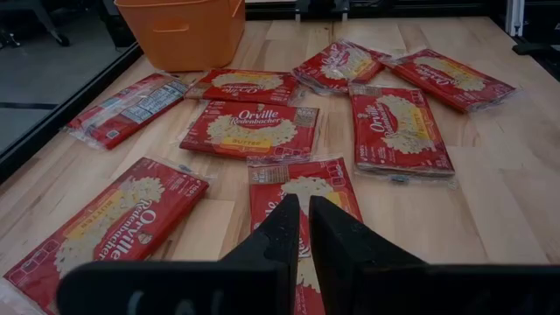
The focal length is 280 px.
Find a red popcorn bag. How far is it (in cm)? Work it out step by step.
Position in the image: (114, 119)
Opposite edges: (82, 140), (173, 78)
Size in pixels = √((173 - 82)² + (140 - 78)²) = 110 px
Physical size ≈ 16.5 cm
Depth = focal length · physical size / size in pixels = 280 · 16.5 / 110 = 42.0 cm
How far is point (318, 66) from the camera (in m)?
0.469
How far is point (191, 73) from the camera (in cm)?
50.8
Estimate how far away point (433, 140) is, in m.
0.335
